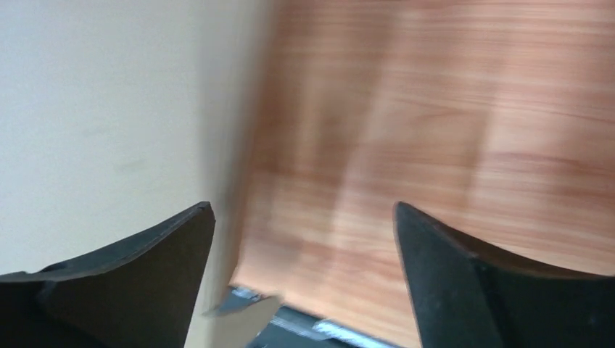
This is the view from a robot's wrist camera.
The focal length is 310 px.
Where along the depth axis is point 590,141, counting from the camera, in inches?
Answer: 7
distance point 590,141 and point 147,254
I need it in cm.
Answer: 22
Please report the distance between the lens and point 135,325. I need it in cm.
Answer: 6
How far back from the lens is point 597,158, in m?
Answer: 0.17
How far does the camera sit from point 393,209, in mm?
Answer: 223
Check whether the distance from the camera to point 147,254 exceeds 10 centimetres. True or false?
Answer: False.
